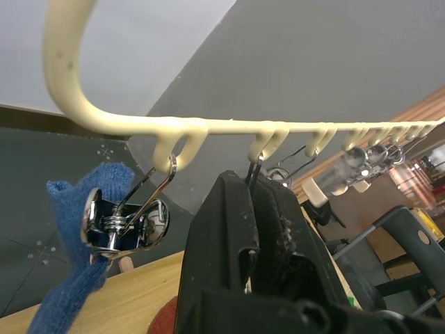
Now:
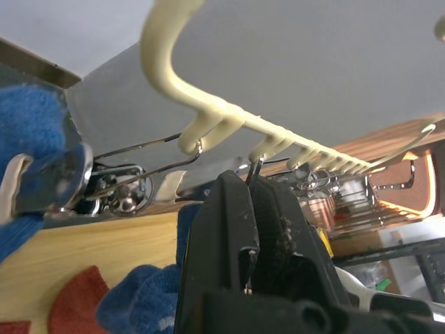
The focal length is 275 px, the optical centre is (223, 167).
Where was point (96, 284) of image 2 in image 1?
hidden
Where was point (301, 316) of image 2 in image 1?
on the gripper
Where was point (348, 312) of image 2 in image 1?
on the gripper
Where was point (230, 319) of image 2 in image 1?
on the gripper
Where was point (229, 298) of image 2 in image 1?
on the gripper
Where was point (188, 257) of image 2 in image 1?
on the gripper
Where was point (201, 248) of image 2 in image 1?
on the gripper
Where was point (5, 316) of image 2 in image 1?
out of view
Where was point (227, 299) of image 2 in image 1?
on the gripper
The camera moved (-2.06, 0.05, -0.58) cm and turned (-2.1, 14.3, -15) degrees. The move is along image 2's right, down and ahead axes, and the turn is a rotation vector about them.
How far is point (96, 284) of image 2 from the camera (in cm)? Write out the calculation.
Match in image 1: hidden, so can't triangulate
Estimated depth ≈ 29.3 cm
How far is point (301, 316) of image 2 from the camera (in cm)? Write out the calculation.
Match in image 1: it moves with the camera, so can't triangulate
Estimated depth ≈ 5.1 cm
